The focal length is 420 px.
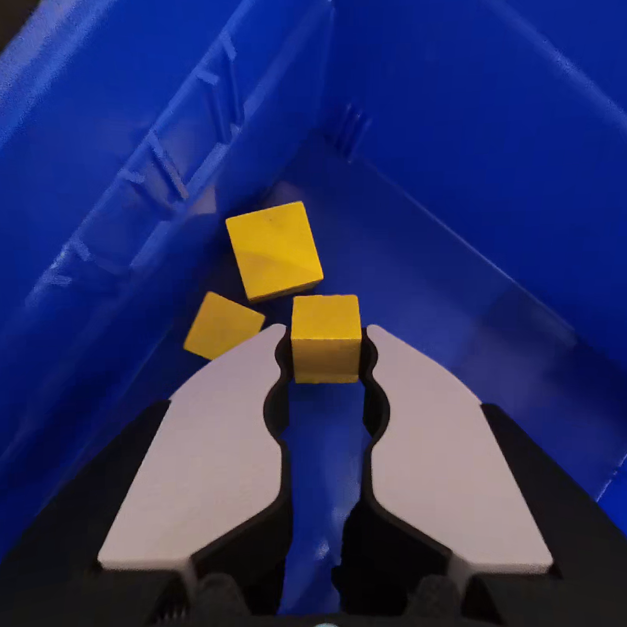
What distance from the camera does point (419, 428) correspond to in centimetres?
8.5

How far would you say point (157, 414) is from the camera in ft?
0.293

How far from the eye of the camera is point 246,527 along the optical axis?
0.064 m

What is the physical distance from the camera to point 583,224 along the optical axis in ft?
0.404

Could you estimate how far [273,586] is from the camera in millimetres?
149

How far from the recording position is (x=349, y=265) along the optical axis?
162 mm

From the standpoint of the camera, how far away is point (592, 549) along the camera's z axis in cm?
6.0

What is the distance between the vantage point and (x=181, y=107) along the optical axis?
85 mm

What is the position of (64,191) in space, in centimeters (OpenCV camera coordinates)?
(-3.9, -1.8, 7.0)

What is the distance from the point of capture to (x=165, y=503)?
69 millimetres

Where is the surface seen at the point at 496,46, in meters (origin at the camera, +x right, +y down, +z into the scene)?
(0.041, -0.058, 0.099)

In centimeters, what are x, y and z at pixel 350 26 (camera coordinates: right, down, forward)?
(1.0, -7.3, 11.9)

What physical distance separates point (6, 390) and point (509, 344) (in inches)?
6.39
